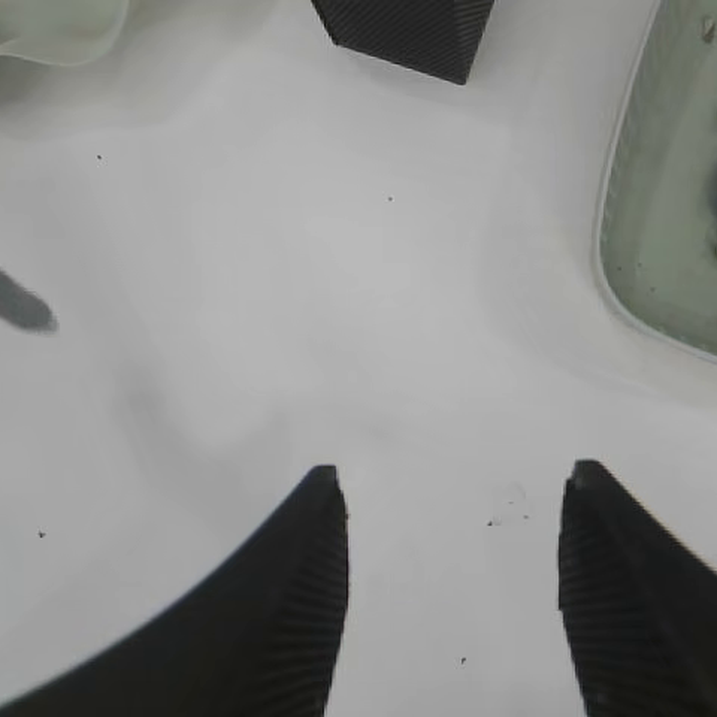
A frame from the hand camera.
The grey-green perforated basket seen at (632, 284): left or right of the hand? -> right
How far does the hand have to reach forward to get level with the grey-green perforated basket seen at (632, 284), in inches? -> 9.0
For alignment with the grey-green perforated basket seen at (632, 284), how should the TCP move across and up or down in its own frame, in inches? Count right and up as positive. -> (3.6, -2.1)
